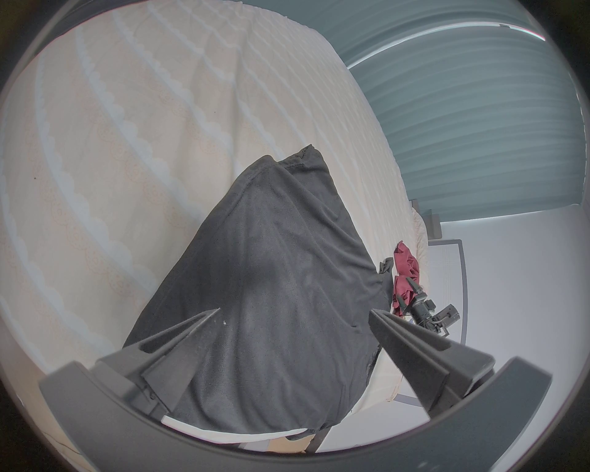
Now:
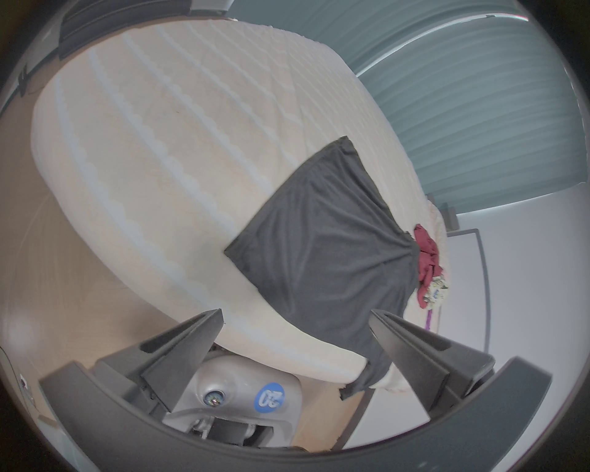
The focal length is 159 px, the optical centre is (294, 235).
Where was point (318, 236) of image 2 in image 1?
[241, 333]
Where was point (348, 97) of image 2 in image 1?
[331, 89]
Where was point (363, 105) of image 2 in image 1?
[350, 101]
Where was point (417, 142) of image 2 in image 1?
[407, 146]
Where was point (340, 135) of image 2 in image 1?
[304, 145]
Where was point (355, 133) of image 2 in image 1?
[333, 140]
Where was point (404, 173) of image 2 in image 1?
[390, 183]
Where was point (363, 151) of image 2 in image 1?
[339, 165]
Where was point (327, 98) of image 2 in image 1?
[297, 89]
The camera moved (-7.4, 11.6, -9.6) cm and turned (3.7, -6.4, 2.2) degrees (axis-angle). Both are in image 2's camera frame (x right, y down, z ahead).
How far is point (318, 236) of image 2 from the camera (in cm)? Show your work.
Match in image 1: (241, 333)
Lens distortion: too large to triangulate
Depth by eye ≈ 24.5 cm
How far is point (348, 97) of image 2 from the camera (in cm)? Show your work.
Match in image 1: (331, 89)
Lens distortion: too large to triangulate
Depth by eye ≈ 50.0 cm
